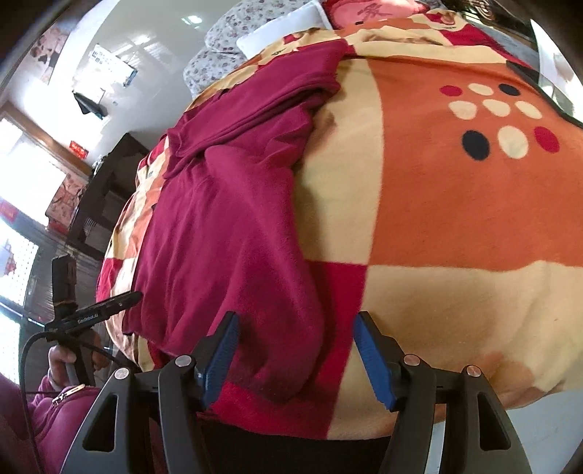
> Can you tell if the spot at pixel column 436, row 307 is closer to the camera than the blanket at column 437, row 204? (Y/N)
Y
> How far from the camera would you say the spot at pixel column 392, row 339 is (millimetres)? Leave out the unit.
88
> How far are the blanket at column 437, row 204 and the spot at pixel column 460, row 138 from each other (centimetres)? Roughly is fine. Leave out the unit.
8
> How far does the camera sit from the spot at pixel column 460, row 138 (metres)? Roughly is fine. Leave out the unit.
0.13
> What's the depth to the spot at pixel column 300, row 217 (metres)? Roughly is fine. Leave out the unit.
0.17
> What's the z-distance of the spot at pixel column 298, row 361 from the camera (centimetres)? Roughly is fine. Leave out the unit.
12
